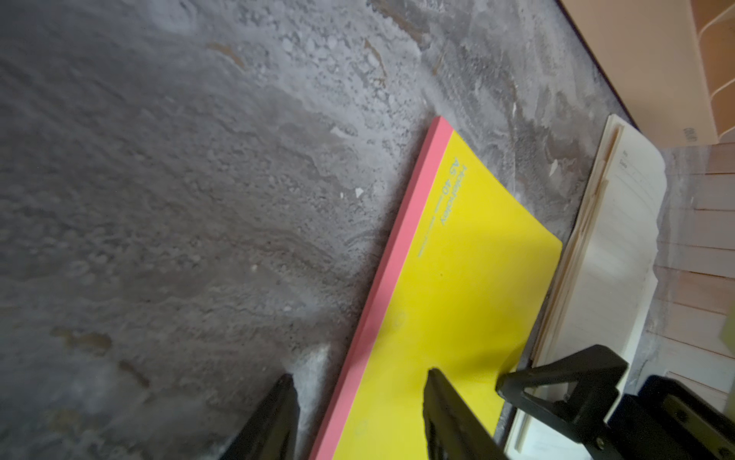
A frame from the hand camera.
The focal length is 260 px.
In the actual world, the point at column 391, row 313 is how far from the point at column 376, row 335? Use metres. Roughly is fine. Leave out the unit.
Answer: 0.01
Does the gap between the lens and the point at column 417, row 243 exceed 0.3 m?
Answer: No
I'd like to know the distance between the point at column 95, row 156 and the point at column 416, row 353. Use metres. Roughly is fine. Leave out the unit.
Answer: 0.13
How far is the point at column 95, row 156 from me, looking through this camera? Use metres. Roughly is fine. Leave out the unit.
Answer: 0.06
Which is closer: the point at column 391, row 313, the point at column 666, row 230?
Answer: point at column 391, row 313
